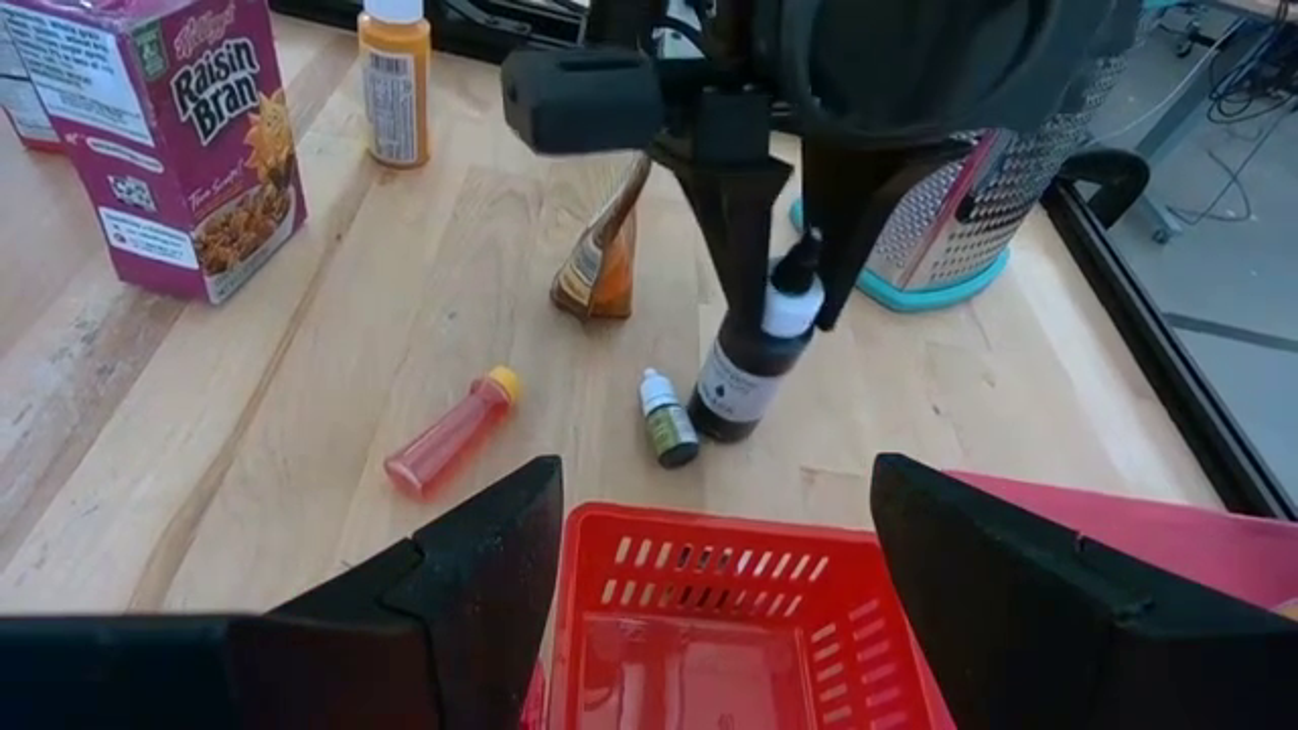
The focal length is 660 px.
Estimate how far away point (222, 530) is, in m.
0.23
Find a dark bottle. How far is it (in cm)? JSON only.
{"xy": [753, 357], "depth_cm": 26.2}
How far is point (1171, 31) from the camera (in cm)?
409.8
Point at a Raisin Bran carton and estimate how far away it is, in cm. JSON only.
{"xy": [191, 134], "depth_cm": 23.9}
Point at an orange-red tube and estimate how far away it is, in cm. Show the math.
Pixel: (451, 434)
Opposite edges: (398, 486), (516, 378)
Size in pixels = √((516 − 398)² + (486 − 378)²) = 160 px
True size ≈ 6.5 cm
Depth = focal length × true size / size in pixels = 660 × 6.5 / 160 = 26.8 cm
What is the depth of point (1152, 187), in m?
2.78
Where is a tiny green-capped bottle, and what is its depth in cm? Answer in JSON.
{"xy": [664, 418], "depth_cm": 29.0}
